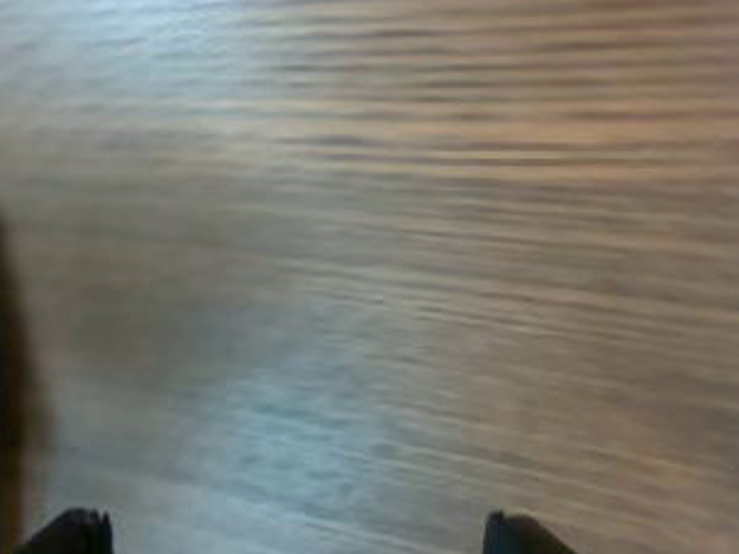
<question>What's the camera's distance to pixel (525, 301)? Answer in cm. A rough figure will do.</question>
<answer>15</answer>
<question>Is pixel (35, 57) farther from the camera than pixel (3, 335), or is it the other way around?</question>
<answer>pixel (3, 335)</answer>
<question>What distance separates pixel (35, 57) from pixel (3, 335)? Answer in cm. A rough figure will do.</question>
<answer>8</answer>
<question>Give the depth of pixel (101, 345) relative to the camera. Answer in cm. A rough figure will do.</question>
<answer>19</answer>
